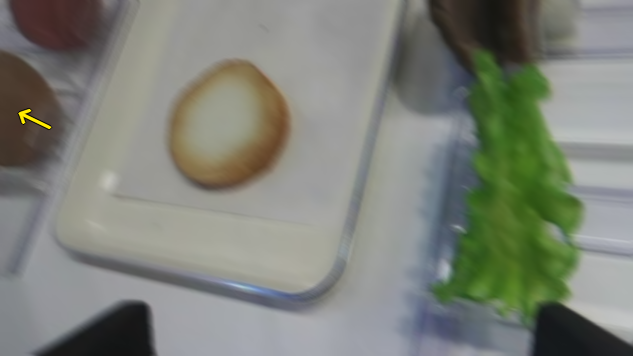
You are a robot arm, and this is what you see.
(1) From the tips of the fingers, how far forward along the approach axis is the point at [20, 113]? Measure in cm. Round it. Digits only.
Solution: 34
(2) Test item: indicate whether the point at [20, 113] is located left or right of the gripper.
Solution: left
